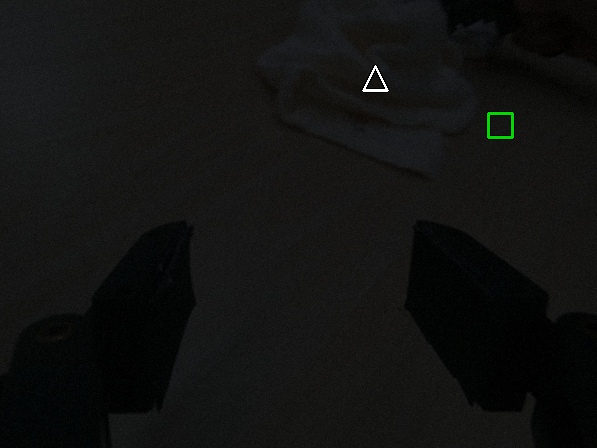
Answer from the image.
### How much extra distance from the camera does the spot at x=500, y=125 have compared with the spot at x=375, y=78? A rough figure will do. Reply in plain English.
2 inches more distance.

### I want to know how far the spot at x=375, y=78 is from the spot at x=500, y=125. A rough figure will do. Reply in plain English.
Around 5 inches, point to point.

